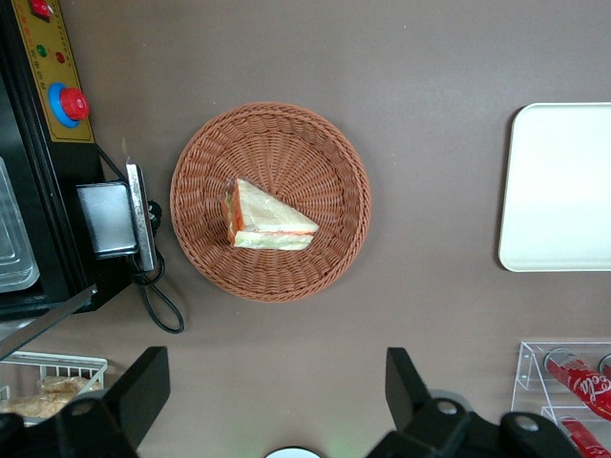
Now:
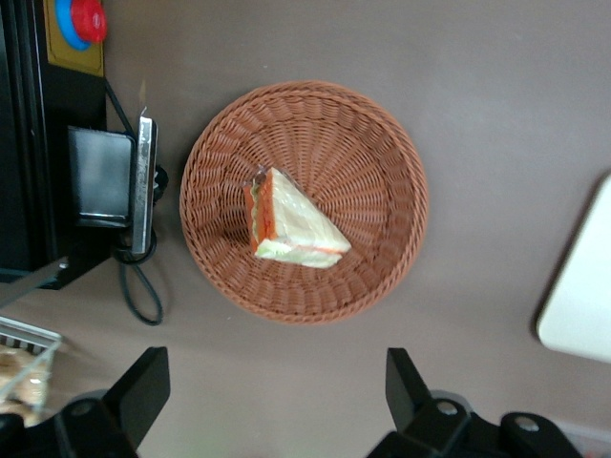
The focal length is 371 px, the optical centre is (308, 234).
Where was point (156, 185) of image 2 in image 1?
[152, 216]
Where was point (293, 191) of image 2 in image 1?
[256, 192]
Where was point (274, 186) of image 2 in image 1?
[240, 191]
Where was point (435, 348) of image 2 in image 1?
[418, 297]
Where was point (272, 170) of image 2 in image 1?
[237, 180]
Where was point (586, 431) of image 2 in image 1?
[574, 340]
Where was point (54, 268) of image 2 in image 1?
[88, 293]
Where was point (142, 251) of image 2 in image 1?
[152, 268]
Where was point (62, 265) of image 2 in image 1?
[93, 291]
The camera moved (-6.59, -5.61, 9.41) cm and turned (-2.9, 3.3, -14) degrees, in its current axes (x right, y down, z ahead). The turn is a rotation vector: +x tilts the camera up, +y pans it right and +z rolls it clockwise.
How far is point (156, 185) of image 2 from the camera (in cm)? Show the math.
Same point in image 1: (152, 216)
Lens distortion: small
With the camera's turn undone = (152, 216) rotated by (2.9, -3.3, 14) degrees = (137, 155)
Disparity in y = 155 - 185 = -30 px
Pixels from centre = 155 - 234 = -79 px
Depth = (focal length × move down - pixels from centre × move ahead) / disparity = (371 × (-5.61) - (-79) × 9.41) / (-30) = (-2081.31 - (-743.39)) / (-30) = -1337.92 / (-30) = 44.6 cm
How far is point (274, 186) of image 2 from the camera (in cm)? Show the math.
Same point in image 1: (240, 191)
Lens distortion: small
With the camera's turn undone = (240, 191) rotated by (2.9, -3.3, 14) degrees = (232, 153)
Disparity in x = 232 - 274 = -42 px
Pixels from centre = 232 - 308 = -76 px
Depth = (focal length × move right - pixels from centre × move ahead) / disparity = (371 × (-6.59) - (-76) × 9.41) / (-42) = (-2444.89 - (-715.16)) / (-42) = -1729.73 / (-42) = 41.2 cm
